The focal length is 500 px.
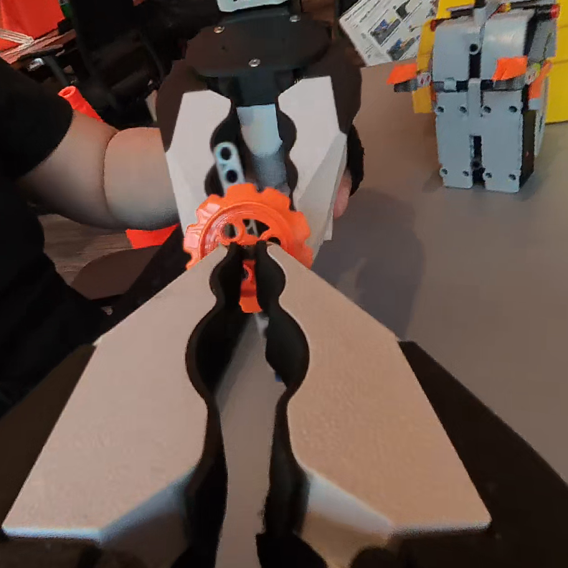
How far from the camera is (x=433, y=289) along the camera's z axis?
1.007 feet

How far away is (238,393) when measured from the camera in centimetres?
27.9

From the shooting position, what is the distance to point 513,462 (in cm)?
7.4

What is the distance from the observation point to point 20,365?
1.038ft

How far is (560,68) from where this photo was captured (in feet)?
1.303

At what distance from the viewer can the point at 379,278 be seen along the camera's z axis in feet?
1.080

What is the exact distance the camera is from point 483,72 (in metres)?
0.328

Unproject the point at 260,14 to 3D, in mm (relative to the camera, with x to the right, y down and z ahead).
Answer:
(-13, -142, 266)

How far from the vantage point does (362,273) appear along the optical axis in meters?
0.337

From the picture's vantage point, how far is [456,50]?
332 mm

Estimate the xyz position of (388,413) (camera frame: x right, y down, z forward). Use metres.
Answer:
(0.017, 0.021, 0.081)
